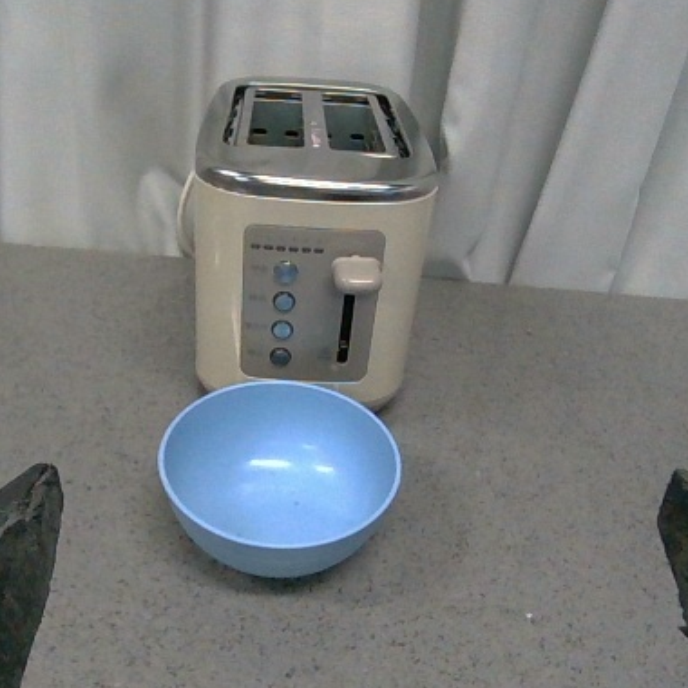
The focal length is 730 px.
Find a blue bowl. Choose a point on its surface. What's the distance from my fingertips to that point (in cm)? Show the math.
Where the fingertips would meet: pixel (360, 489), depth ≈ 10.2 cm
Blue bowl: pixel (277, 469), depth ≈ 46.5 cm
Forward = object depth - fingertip depth = 46.5 - 10.2 = 36.3 cm
Right of the fingertips ≈ -1.6 cm
Down from the fingertips ≈ 5.3 cm
Total distance = √(forward² + right² + down²) = √(36.3² + (-1.6)² + 5.3²) = 36.7 cm
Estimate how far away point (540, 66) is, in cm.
60.8
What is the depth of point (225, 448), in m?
0.454
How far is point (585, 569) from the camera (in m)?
0.422
